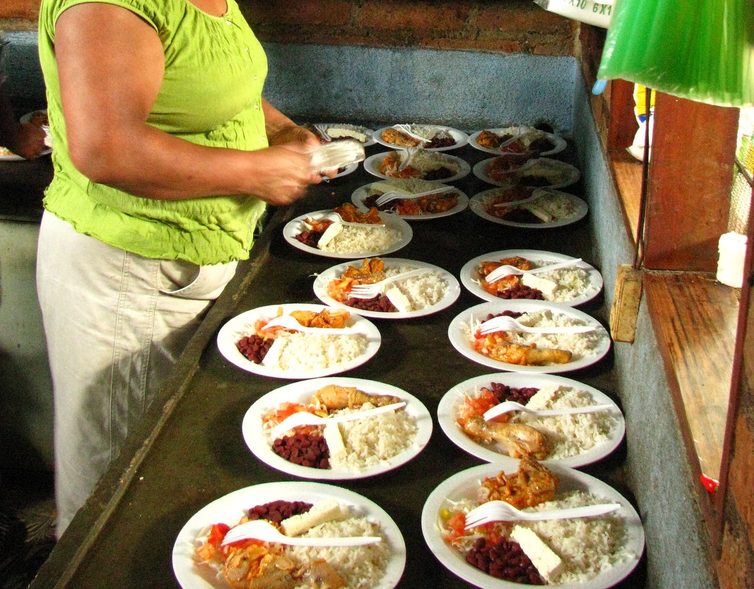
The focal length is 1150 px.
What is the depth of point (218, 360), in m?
1.523
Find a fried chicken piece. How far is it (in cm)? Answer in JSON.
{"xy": [350, 398], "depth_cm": 139.0}
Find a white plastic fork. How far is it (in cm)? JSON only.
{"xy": [292, 541], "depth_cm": 116.5}
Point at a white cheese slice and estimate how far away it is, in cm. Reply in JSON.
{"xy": [312, 517], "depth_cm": 118.8}
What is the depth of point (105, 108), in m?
1.321
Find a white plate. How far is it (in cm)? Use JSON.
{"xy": [304, 396], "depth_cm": 142.1}
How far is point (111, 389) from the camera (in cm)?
169.9
